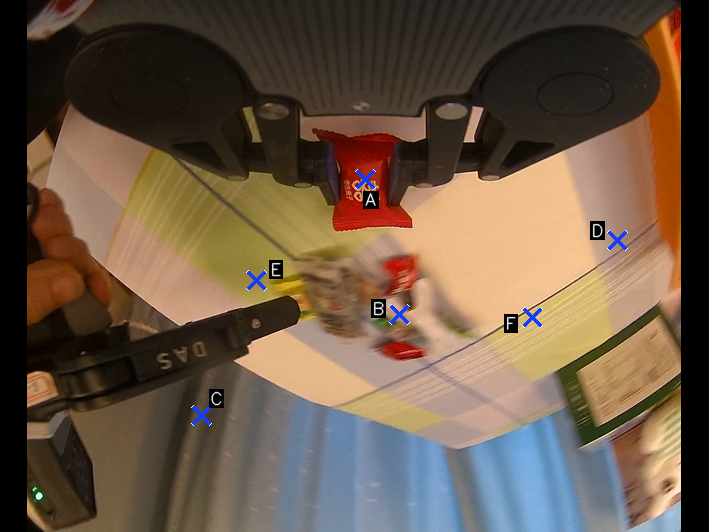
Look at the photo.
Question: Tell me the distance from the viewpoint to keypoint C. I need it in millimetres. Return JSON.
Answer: {"result_mm": 1014}

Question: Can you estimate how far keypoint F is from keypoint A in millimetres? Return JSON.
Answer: {"result_mm": 256}

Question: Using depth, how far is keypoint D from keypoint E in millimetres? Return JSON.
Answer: {"result_mm": 349}

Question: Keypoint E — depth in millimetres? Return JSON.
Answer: {"result_mm": 256}

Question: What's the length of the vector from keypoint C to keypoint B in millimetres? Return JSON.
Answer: {"result_mm": 1156}

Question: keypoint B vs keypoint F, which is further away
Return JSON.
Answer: {"result": "keypoint F"}

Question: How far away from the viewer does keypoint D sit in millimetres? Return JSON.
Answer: {"result_mm": 222}

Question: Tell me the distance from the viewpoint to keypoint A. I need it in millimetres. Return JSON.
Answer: {"result_mm": 132}

